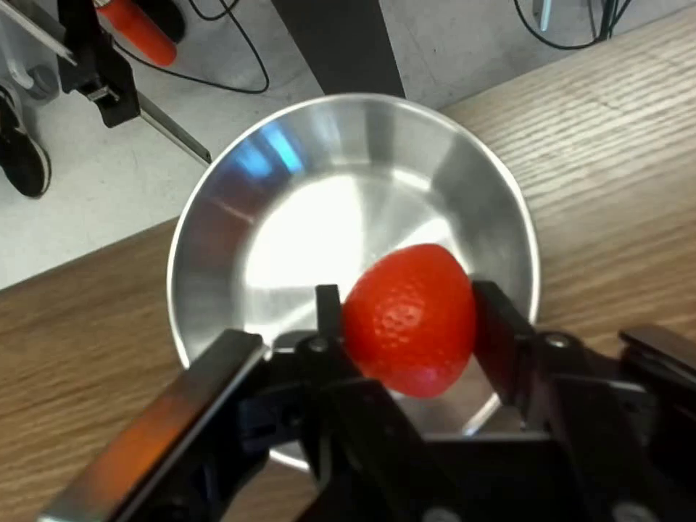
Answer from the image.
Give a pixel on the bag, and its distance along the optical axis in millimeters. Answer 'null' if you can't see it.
null
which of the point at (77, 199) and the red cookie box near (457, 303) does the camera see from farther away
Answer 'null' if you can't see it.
null
